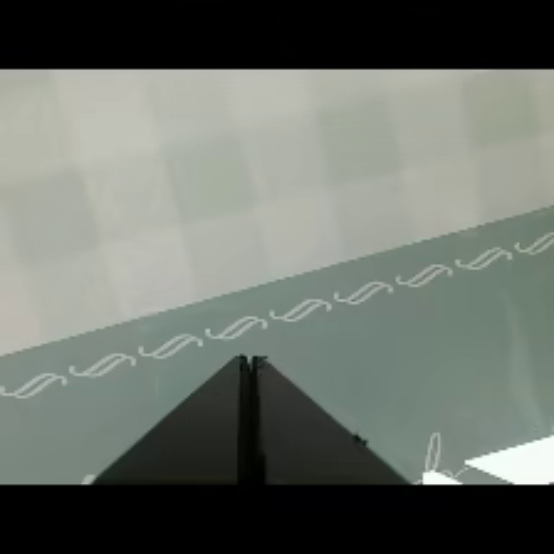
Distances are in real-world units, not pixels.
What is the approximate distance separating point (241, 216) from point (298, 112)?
0.195 ft

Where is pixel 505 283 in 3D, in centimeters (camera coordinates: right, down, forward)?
(13.9, -0.2, 33.3)

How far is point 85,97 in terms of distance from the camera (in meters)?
0.283

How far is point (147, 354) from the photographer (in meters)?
0.308

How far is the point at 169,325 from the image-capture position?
0.308m

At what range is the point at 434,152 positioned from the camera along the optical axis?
1.032 ft

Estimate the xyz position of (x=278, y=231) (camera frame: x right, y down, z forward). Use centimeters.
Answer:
(1.0, -2.9, 30.9)

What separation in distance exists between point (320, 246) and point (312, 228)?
10mm

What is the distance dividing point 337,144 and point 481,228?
9.4 centimetres

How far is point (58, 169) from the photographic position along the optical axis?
11.30 inches

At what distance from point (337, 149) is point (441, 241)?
7.7 centimetres

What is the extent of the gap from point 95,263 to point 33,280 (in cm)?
3.1

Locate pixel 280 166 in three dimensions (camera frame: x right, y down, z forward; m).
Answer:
(0.011, -0.061, 0.303)

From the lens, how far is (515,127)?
320 mm

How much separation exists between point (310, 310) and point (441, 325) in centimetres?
7.6

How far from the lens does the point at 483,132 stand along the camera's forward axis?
0.317 m

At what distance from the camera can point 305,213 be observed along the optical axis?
0.309 metres

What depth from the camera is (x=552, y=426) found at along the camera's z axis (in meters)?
0.350
